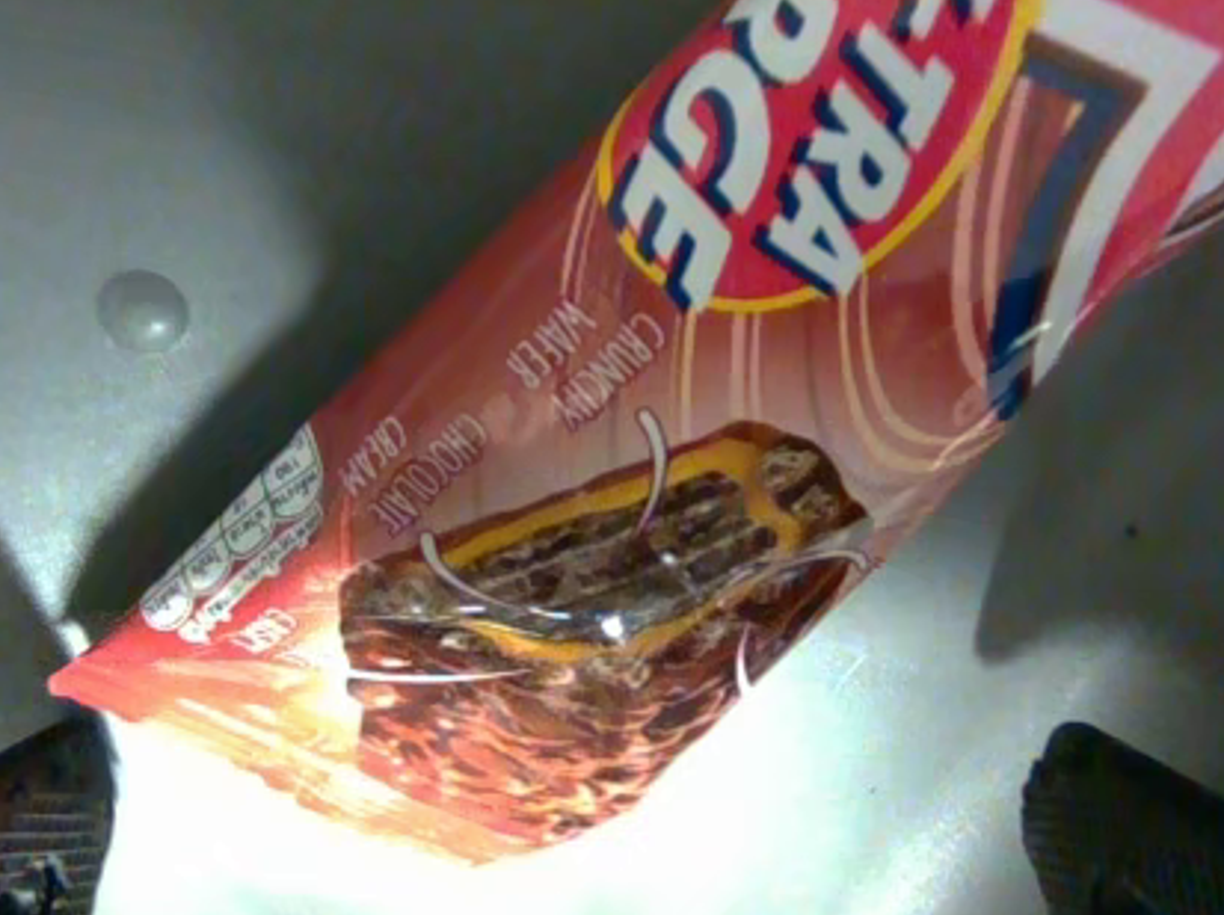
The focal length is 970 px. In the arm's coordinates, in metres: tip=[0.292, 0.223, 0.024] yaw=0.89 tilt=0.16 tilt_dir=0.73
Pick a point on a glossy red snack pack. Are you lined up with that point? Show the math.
Glossy red snack pack: pixel (668, 419)
Where the gripper would land: (552, 774)
Offset right in the image ≈ 0.007 m
Offset up in the image ≈ 0.042 m
Image right, in the arm's axes = (cos(yaw), sin(yaw)) = (cos(0.89), sin(0.89)) = (0.629, 0.777)
Image up, in the arm's axes = (-sin(yaw), cos(yaw)) = (-0.777, 0.629)
Move = offset right × image right + offset up × image up = 0.007 × (0.629, 0.777) + 0.042 × (-0.777, 0.629) = (-0.028, 0.032) m
New position = tip + move = (0.292, 0.223) + (-0.028, 0.032) = (0.264, 0.255) m
Length of the move = √((-0.028)² + 0.032²) = 0.043 m
Lined up (within 0.02 m)? 0.043 ≥ 0.02, so no
